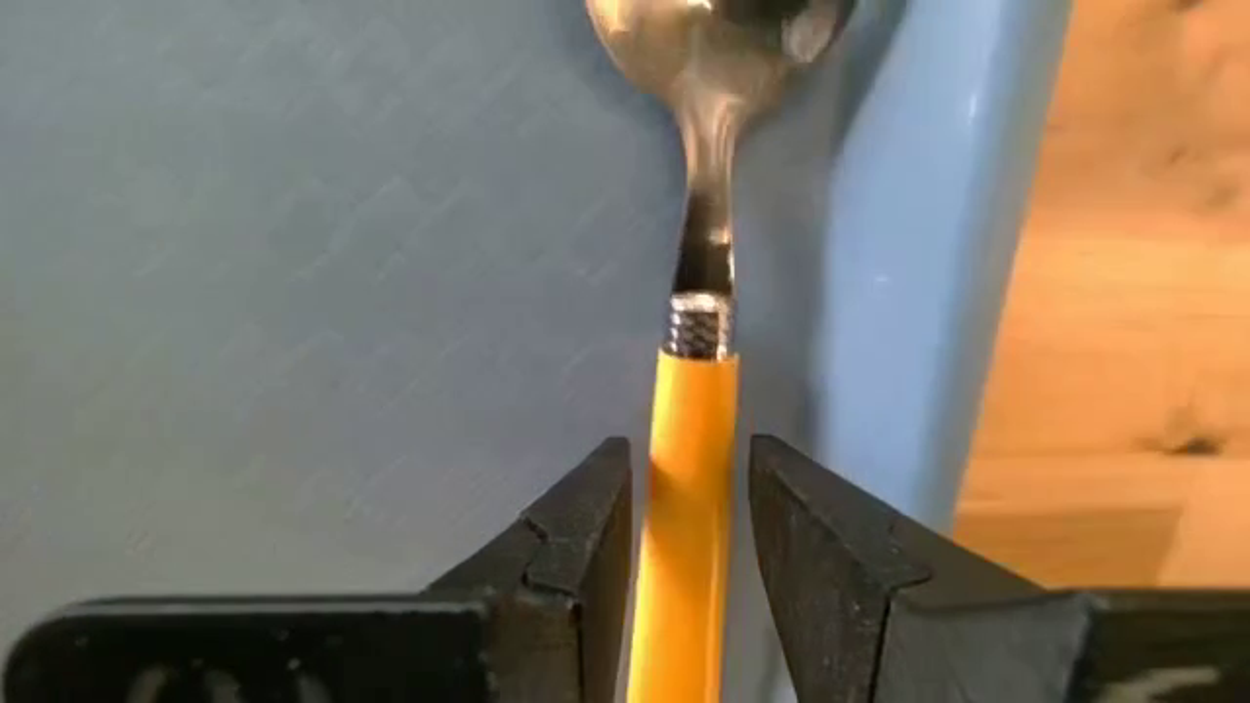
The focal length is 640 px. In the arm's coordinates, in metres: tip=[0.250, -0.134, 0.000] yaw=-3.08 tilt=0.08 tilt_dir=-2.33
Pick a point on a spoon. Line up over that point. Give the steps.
Spoon: at (694, 391)
Going straight down, the gripper lands at: (698, 461)
Error right in the image ≈ -0.002 m
Error up in the image ≈ 0.015 m
Image right, in the arm's axes = (cos(yaw), sin(yaw)) = (cos(-3.08), sin(-3.08)) = (-0.998, -0.062)
Image up, in the arm's axes = (-sin(yaw), cos(yaw)) = (0.062, -0.998)
Move = error right × image right + error up × image up = -0.002 × (-0.998, -0.062) + 0.015 × (0.062, -0.998) = (0.003, -0.015) m
New position = tip + move = (0.250, -0.134) + (0.003, -0.015) = (0.253, -0.149) m
Length of the move = √(0.003² + (-0.015)²) = 0.015 m
Lined up before the move (within 0.02 m)? 0.015 < 0.02, so yes
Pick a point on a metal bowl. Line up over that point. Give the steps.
Metal bowl: at (715, 30)
Going straight down, the gripper lands at: (698, 461)
Error right in the image ≈ 0.000 m
Error up in the image ≈ 0.067 m
Image right, in the arm's axes = (cos(yaw), sin(yaw)) = (cos(-3.08), sin(-3.08)) = (-0.998, -0.062)
Image up, in the arm's axes = (-sin(yaw), cos(yaw)) = (0.062, -0.998)
Move = error right × image right + error up × image up = 0.000 × (-0.998, -0.062) + 0.067 × (0.062, -0.998) = (0.004, -0.067) m
New position = tip + move = (0.250, -0.134) + (0.004, -0.067) = (0.254, -0.201) m
Length of the move = √(0.004² + (-0.067)²) = 0.067 m
Lined up before the move (within 0.02 m)? 0.067 ≥ 0.02, so no
